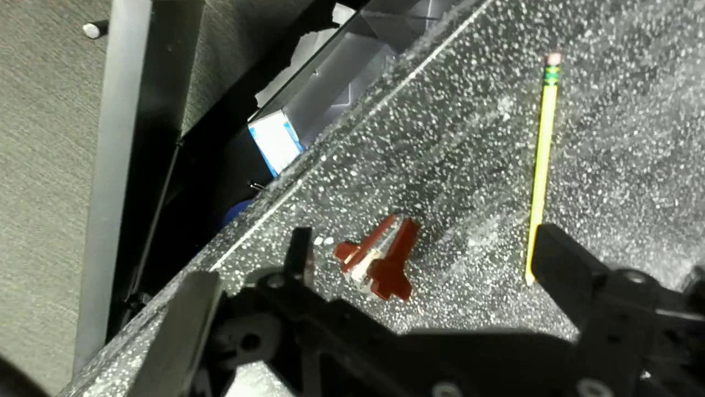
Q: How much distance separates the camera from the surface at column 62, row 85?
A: I'd say 92.0 cm.
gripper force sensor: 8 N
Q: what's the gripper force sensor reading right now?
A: it's reading 8 N.
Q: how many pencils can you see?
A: there's one pencil.
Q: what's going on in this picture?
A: a black gripper is over a speckled dark grey countertop with a yellow pencil and a dark red staple remover on it, next to an open drawer.
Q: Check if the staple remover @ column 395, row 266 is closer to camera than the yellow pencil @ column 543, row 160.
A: yes
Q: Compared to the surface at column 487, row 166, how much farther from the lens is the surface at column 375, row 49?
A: Looks like 23.2 cm.
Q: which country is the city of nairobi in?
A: kenya
